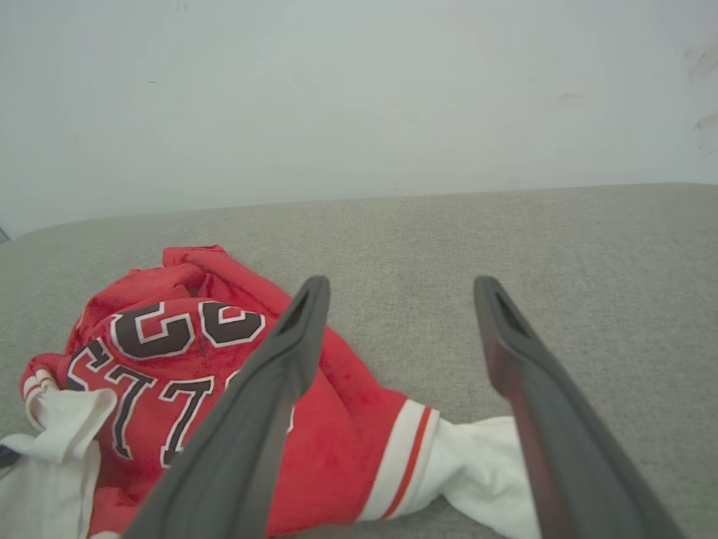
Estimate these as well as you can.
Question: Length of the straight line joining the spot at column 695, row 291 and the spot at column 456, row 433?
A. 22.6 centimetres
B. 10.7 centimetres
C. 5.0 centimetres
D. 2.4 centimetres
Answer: A

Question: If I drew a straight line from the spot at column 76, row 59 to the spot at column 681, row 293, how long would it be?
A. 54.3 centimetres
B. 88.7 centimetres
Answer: B

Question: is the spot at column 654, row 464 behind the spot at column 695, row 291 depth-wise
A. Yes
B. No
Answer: B

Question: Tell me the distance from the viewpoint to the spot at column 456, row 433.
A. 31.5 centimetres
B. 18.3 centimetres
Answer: B

